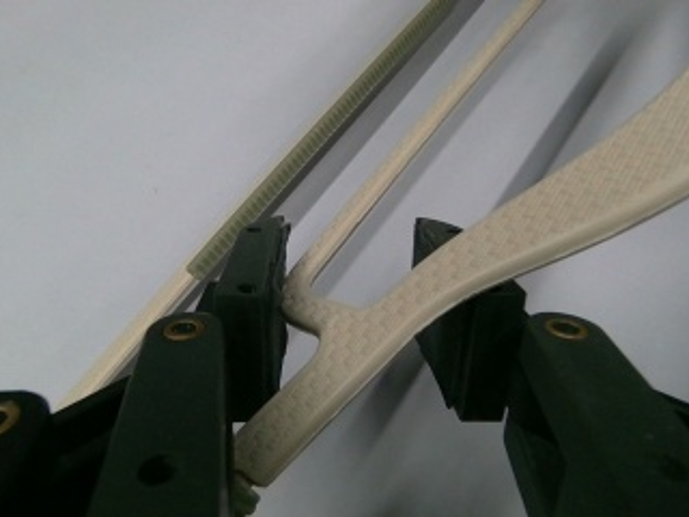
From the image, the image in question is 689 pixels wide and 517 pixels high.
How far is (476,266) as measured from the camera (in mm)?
76

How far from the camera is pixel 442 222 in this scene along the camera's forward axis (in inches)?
4.03

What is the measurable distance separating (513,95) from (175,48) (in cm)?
15.0

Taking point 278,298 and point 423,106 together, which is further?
point 423,106

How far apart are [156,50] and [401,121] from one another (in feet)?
0.42

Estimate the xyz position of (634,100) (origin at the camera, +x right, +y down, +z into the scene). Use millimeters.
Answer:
(95, -52, 158)

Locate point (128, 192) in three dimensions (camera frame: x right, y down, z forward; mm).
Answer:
(-80, -24, 168)

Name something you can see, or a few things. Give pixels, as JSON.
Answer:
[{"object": "cream plastic hanger", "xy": [532, 216]}]

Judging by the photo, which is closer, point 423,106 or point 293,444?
point 293,444

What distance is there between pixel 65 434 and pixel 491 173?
0.13 meters

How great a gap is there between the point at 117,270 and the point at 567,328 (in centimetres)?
13.3

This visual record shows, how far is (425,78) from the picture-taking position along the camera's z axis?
0.18 m

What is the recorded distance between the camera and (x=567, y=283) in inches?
5.02

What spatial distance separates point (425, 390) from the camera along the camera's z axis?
11.8 centimetres

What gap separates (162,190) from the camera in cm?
16.6

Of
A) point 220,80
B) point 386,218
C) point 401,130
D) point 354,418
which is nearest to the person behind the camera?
point 354,418

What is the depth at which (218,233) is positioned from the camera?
14.7 cm

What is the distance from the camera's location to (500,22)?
188mm
